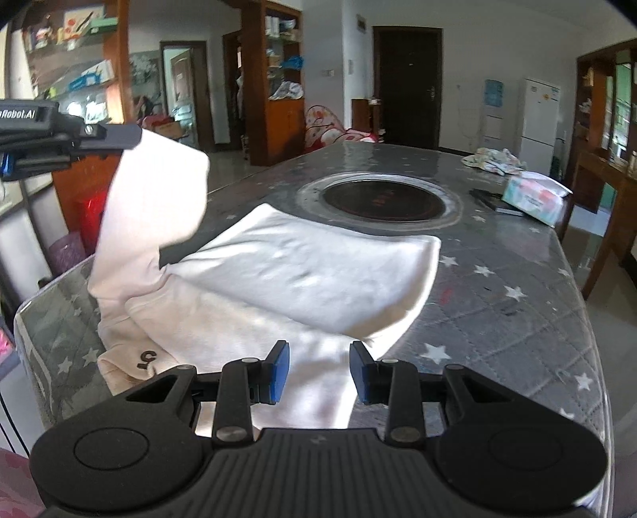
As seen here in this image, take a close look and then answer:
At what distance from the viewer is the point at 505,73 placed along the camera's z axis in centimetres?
267.0

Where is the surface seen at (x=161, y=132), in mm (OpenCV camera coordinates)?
(-2065, -1891, 3209)

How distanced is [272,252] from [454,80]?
4.382 meters

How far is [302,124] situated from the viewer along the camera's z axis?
3.579 meters

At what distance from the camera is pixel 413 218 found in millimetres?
454

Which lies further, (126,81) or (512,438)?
(126,81)

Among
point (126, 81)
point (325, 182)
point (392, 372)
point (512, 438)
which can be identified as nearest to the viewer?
point (512, 438)

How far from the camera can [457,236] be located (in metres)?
0.399

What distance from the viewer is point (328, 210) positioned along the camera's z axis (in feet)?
1.581

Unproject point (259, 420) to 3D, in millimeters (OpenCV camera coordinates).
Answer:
(-36, 91, 169)

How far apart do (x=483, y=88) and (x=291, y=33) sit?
2.650 meters

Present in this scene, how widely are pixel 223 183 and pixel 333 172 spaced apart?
8.521 ft

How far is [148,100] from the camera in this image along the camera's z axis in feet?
11.592

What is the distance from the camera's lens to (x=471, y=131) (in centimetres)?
343.8

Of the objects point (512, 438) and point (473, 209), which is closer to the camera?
point (512, 438)

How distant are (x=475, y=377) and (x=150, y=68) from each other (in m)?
4.933

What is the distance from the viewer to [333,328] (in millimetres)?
252

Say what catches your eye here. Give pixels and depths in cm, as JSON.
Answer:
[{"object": "tissue box", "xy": [534, 197], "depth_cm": 43.0}, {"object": "grey star-print table", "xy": [498, 279], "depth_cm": 30.7}, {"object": "round dark burner", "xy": [382, 199], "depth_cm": 52.7}, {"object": "pale pink-white garment", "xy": [303, 275], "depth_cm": 31.7}, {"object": "crumpled patterned cloth", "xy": [494, 159], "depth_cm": 77.2}]
